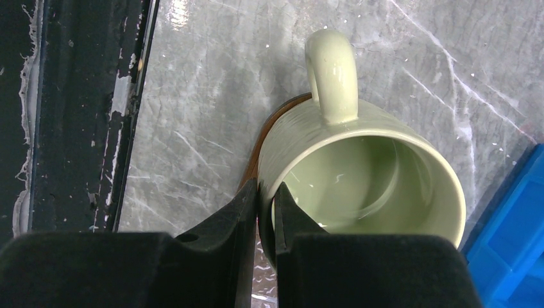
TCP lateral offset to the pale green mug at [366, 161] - Right: 65mm
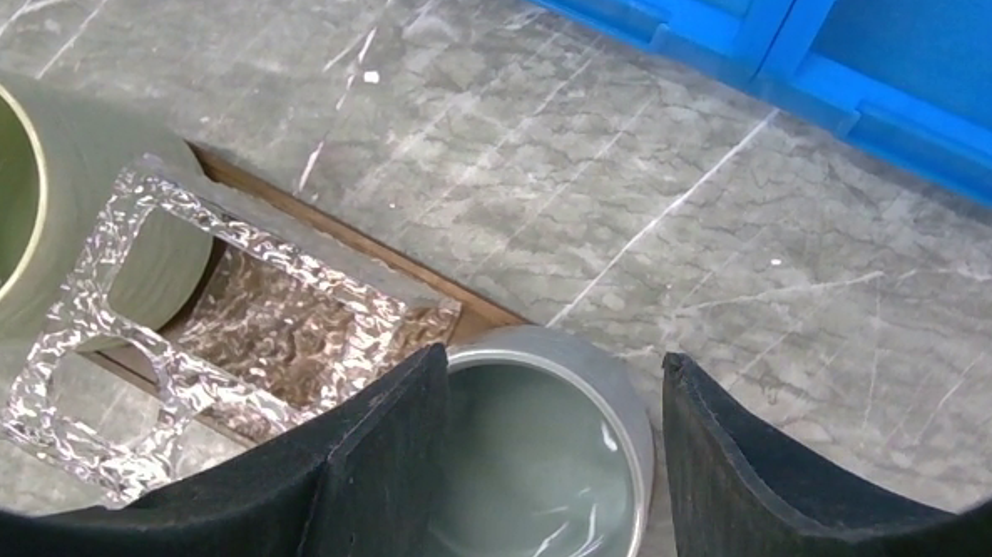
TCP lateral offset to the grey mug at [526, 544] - Left: 15mm
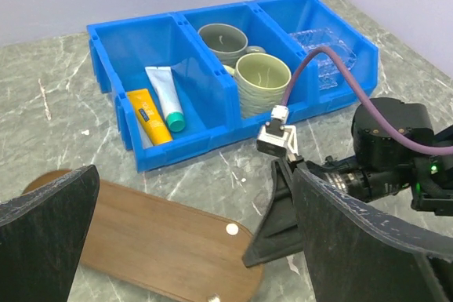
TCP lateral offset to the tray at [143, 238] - Left: 70mm
